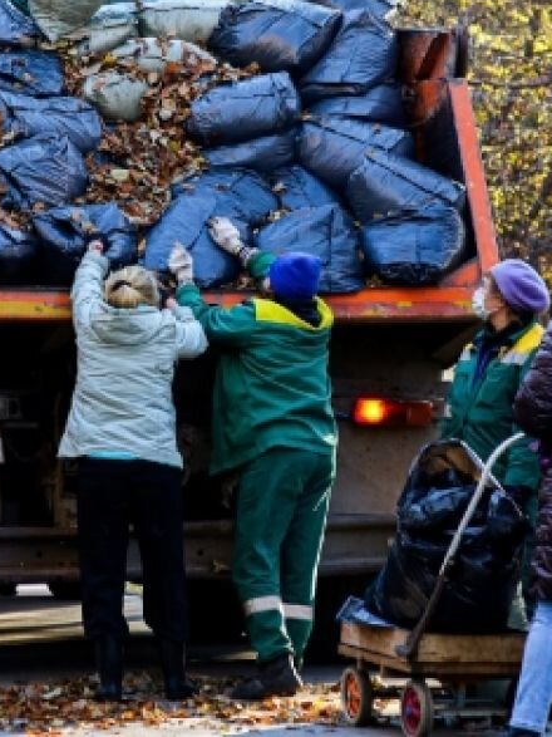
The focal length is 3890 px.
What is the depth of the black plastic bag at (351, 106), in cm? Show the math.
Opposite edges: (309, 105), (405, 117)
Physical span: about 39.2 cm
Apparent span = sqrt((405 - 309)^2 + (117 - 105)^2) = 97 px
Depth = focal length * physical span / apparent span = 3890 * 39.2 / 97 = 1572.0 cm
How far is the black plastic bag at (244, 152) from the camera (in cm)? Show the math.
Opposite edges: (207, 163), (295, 142)
Physical span: about 36.2 cm
Apparent span = sqrt((295 - 207)^2 + (163 - 142)^2) = 90 px
Depth = focal length * physical span / apparent span = 3890 * 36.2 / 90 = 1564.6 cm
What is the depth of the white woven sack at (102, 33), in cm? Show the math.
Opposite edges: (75, 46), (137, 11)
Physical span: about 29.5 cm
Apparent span = sqrt((137 - 75)^2 + (46 - 11)^2) = 71 px
Depth = focal length * physical span / apparent span = 3890 * 29.5 / 71 = 1616.3 cm
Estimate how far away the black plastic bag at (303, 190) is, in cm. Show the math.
Opposite edges: (275, 195), (337, 195)
Physical span: about 24.6 cm
Apparent span = 337 - 275 = 62 px
Depth = focal length * physical span / apparent span = 3890 * 24.6 / 62 = 1543.5 cm
